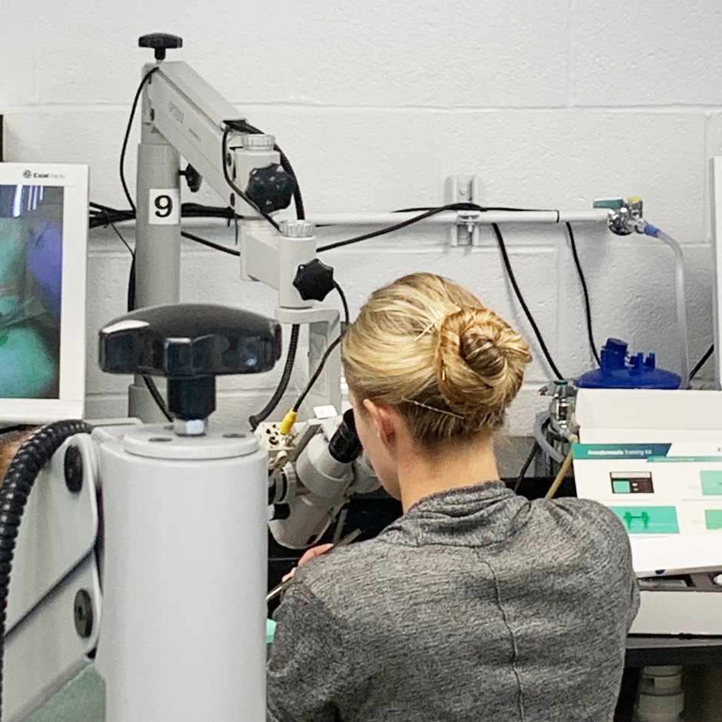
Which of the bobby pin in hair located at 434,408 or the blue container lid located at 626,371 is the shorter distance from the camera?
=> bobby pin in hair
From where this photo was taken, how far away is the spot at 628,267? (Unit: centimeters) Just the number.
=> 276.9
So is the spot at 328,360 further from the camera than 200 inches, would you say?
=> No.
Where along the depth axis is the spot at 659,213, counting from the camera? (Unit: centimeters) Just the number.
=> 276.4
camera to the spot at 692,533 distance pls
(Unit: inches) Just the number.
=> 85.5
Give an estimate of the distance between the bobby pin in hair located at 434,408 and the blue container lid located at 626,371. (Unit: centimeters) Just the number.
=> 70.3
